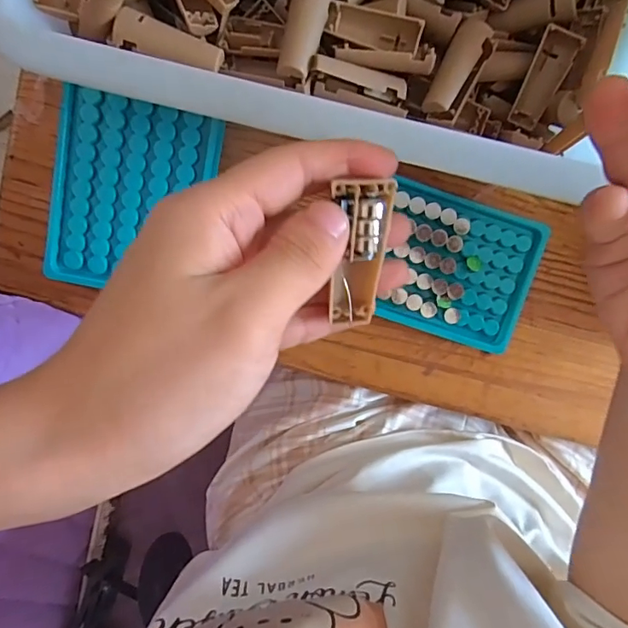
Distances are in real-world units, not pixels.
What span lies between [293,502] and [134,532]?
0.270 meters

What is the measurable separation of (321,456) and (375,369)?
0.078 meters

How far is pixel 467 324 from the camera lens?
346mm

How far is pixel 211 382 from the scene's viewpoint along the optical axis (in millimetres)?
115

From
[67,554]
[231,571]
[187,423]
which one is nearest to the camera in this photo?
[187,423]

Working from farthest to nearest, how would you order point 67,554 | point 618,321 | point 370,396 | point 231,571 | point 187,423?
point 67,554 > point 370,396 > point 231,571 > point 618,321 > point 187,423

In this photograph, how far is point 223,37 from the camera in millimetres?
246

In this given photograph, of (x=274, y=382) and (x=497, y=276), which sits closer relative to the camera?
(x=497, y=276)

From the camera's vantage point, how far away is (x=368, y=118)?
0.221 m

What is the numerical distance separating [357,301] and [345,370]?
0.195 meters

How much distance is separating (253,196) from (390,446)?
26.7 cm

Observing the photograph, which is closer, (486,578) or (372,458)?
(486,578)

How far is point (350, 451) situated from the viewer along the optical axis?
1.181 feet

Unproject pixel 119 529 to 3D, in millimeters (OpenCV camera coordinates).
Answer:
(-193, 214, 479)

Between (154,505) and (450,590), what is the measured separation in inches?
13.37

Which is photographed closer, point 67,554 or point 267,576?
point 267,576

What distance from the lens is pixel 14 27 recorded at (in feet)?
0.687

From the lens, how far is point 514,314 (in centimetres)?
34.0

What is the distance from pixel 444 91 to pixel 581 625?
0.287 m

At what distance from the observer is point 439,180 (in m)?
0.228

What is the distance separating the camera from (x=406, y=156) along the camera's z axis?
22.6 cm

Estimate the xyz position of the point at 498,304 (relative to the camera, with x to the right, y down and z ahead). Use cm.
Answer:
(13.2, -0.7, 34.3)

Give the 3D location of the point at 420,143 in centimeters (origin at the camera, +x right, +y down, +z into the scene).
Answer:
(4.9, -7.9, 22.4)
